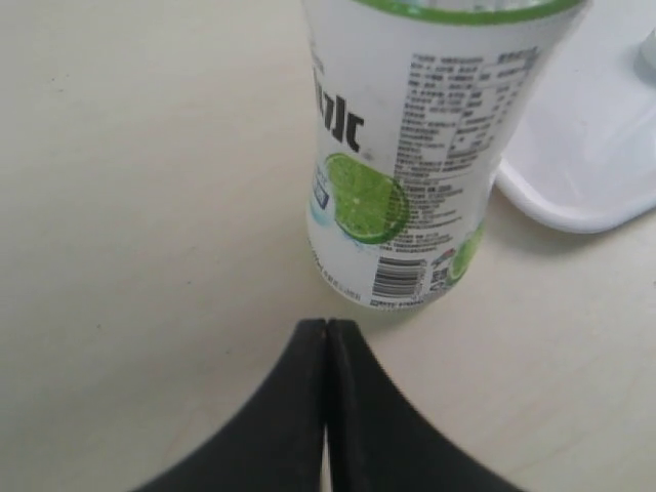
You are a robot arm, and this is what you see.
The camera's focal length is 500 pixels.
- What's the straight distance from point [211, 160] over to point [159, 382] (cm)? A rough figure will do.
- roughly 11 centimeters
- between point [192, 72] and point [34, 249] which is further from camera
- I think point [192, 72].
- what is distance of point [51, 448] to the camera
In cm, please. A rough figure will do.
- 18 centimeters.
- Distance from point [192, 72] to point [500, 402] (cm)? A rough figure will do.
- 23 centimeters or so.
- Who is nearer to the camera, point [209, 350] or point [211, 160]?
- Point [209, 350], by the look of it.
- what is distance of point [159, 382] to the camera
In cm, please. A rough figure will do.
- Depth: 19 centimeters.
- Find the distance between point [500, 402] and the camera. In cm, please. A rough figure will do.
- 19 centimeters or so.
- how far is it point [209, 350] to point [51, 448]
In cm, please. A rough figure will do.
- 6 centimeters or so.
